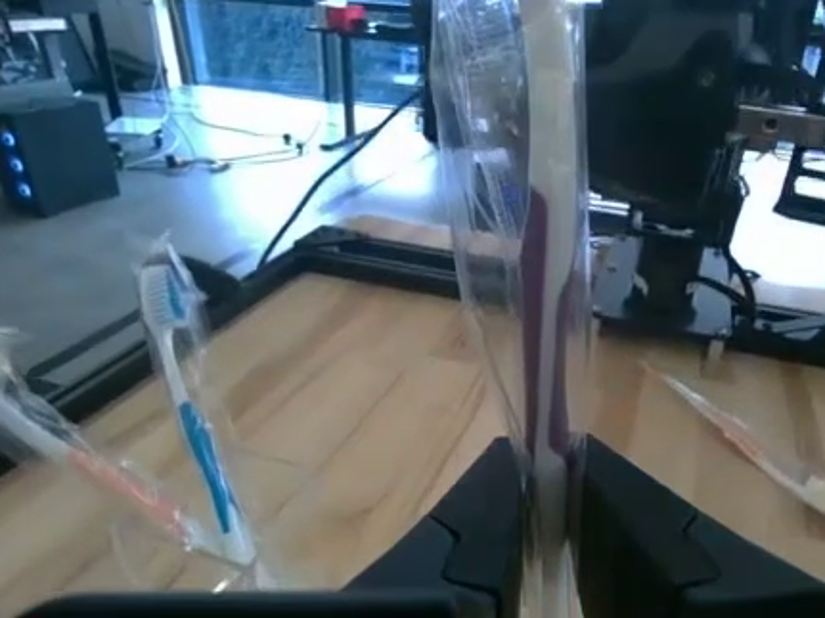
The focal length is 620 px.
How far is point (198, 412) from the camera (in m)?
0.279
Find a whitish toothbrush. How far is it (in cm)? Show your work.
Position in the image: (165, 303)
Opposite edges: (154, 264), (231, 559)
Size in the image = sqrt((231 - 154)^2 + (559 - 264)^2) = 305 px
Actual size ≈ 13.2 cm
Depth = focal length * actual size / size in the image = 620 * 13.2 / 305 = 26.8 cm
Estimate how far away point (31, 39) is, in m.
3.248
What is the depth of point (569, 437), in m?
0.088
